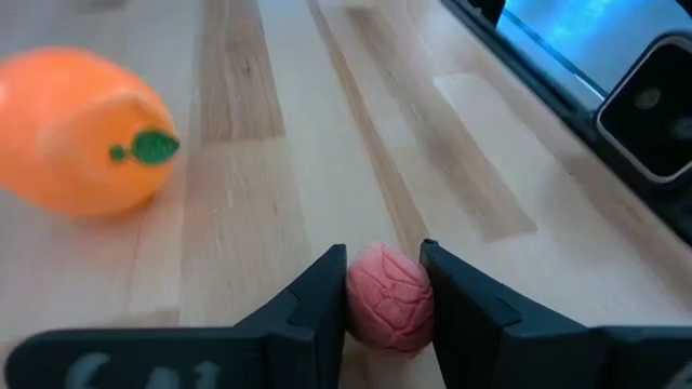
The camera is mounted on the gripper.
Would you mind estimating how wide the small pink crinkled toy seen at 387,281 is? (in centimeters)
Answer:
That'd be about 2.1 cm.
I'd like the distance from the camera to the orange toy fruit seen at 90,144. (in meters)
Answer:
0.105 m, roughly.
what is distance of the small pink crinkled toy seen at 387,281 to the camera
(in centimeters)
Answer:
About 8.8 cm from the camera.
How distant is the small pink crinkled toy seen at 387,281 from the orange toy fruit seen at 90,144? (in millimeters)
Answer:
roughly 97 mm
